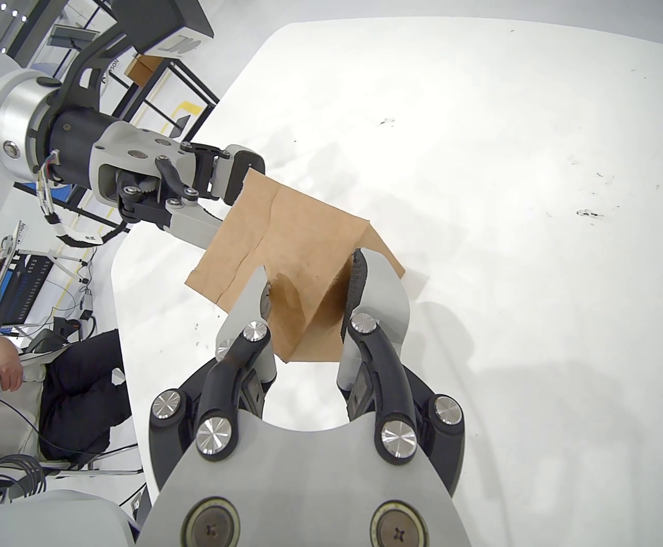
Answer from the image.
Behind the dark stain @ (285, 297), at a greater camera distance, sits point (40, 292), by 264 centimetres.
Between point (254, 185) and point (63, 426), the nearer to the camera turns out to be point (254, 185).
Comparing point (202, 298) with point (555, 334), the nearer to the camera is point (555, 334).
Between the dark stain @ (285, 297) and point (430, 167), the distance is 16 centimetres.
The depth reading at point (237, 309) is 10 centimetres.
